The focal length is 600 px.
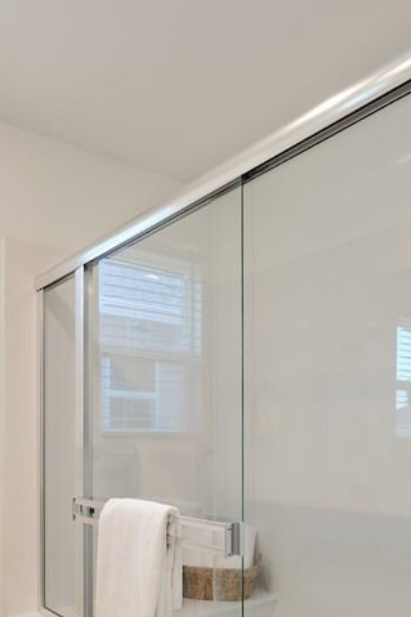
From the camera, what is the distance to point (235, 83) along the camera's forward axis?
7.51 feet

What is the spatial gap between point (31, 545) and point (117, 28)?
70.8 inches

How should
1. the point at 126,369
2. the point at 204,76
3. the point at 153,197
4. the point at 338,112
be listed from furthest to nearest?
1. the point at 153,197
2. the point at 204,76
3. the point at 126,369
4. the point at 338,112

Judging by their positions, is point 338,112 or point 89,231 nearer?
point 338,112

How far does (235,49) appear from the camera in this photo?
2109 mm

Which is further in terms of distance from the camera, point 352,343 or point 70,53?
point 70,53

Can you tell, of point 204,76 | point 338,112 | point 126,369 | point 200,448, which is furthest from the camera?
point 204,76

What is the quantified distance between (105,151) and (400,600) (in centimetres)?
210

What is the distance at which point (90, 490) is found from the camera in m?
1.93

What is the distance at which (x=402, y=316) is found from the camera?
1339mm

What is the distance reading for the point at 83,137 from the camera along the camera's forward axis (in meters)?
2.56

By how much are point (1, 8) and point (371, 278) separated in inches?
51.2

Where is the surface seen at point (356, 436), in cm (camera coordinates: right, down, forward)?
(33, 28, 133)

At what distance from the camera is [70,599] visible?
197cm

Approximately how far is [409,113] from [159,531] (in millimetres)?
1109

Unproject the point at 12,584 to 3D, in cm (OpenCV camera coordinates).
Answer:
(-73, 104, 208)

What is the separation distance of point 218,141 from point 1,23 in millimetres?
1036

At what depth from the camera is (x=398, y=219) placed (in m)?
1.39

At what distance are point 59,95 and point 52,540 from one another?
164 centimetres

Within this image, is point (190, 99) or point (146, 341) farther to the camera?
point (190, 99)

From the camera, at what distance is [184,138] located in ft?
8.68

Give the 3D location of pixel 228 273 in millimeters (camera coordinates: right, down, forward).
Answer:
(52, -78, 1568)

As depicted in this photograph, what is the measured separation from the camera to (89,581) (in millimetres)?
1882
